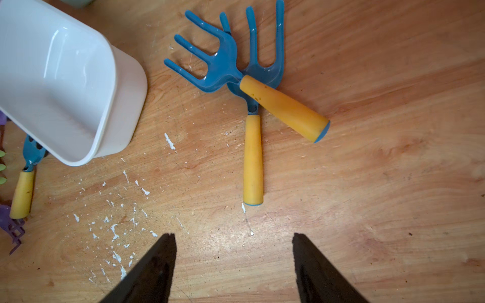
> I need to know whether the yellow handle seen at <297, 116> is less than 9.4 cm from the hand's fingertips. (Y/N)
N.
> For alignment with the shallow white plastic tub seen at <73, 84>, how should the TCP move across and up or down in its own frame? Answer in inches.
11.7 in left / 1.8 in up.
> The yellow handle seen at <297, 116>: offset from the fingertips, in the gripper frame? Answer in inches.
2.3 in right / 1.5 in up / 4.0 in forward.
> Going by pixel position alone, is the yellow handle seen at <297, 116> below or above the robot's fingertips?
Above.
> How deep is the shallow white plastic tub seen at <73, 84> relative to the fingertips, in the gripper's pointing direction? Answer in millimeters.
255 mm.
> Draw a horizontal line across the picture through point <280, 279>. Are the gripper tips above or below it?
Above.
